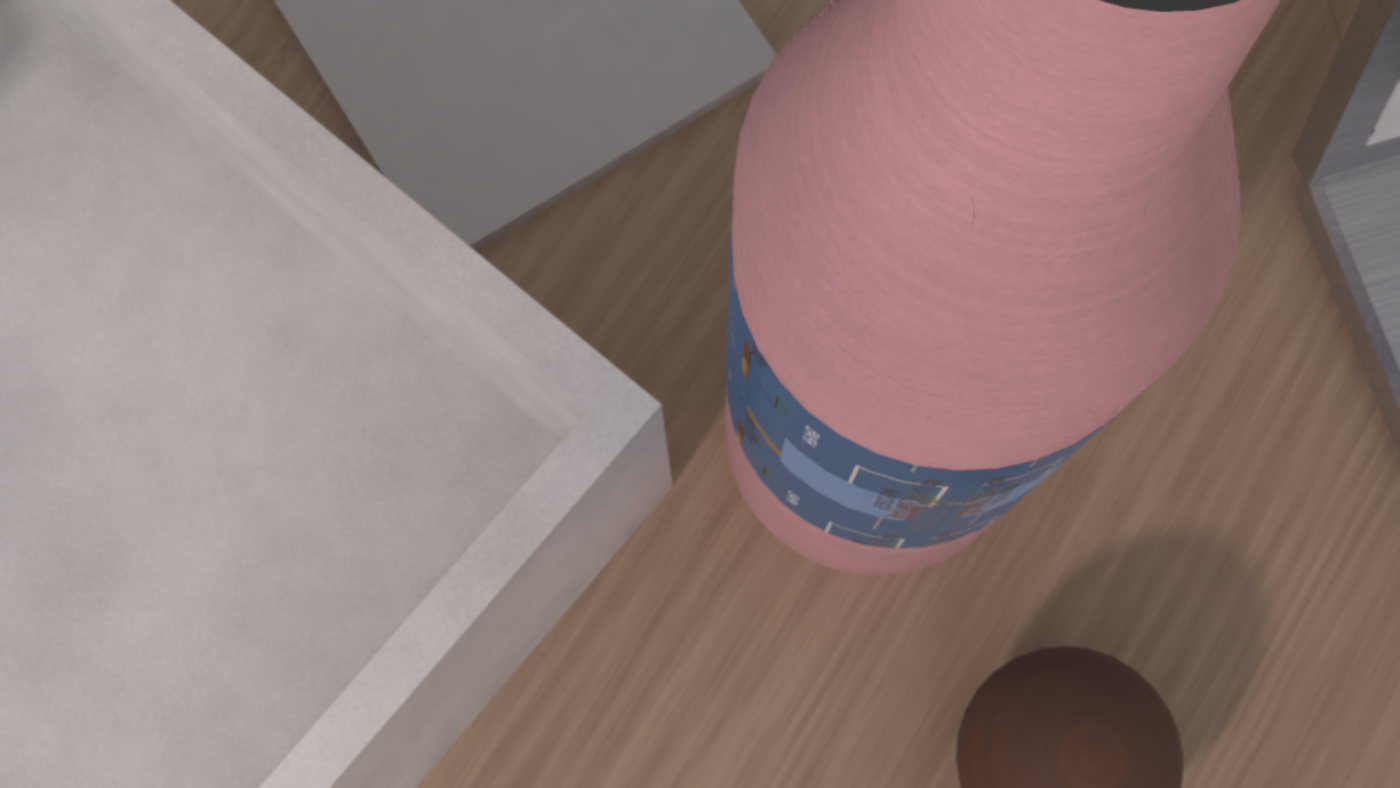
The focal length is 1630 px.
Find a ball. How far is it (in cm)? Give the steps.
Position in the image: (1068, 726)
Opposite edges: (963, 716), (1172, 716)
Size in pixels = 1172 − 963 = 209 px
Actual size ≈ 3.6 cm
Distance from the camera = focal length × actual size / size in pixels = 1630 × 3.6 / 209 = 28.1 cm
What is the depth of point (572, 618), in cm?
32.0
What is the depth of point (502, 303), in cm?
25.6
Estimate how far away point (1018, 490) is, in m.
0.240
